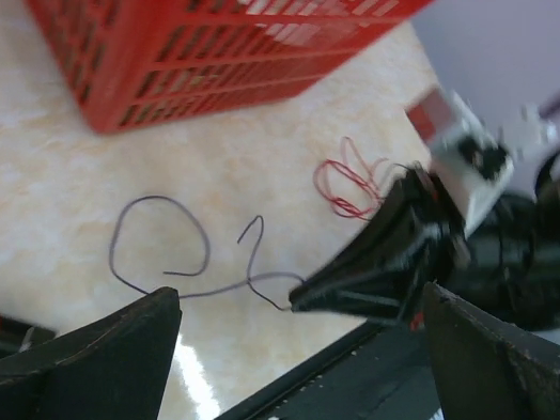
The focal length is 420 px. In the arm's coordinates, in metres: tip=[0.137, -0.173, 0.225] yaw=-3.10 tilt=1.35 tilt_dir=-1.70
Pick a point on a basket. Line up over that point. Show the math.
Basket: at (149, 55)
Where the gripper would land: (131, 363)
Error right in the image ≈ -0.051 m (as if seen from straight overhead; perspective puts the point's pixel right of the landing spot)
Error up in the image ≈ 0.158 m
Image right, in the arm's axes = (cos(yaw), sin(yaw)) = (cos(-3.10), sin(-3.10)) = (-0.999, -0.042)
Image up, in the arm's axes = (-sin(yaw), cos(yaw)) = (0.042, -0.999)
Move = error right * image right + error up * image up = -0.051 * (-0.999, -0.042) + 0.158 * (0.042, -0.999) = (0.058, -0.156) m
New position = tip + move = (0.137, -0.173) + (0.058, -0.156) = (0.195, -0.329) m
Length of the move = sqrt(0.058^2 + (-0.156)^2) = 0.166 m
Lined up already (within 0.02 m)? 0.166 >= 0.02, so no
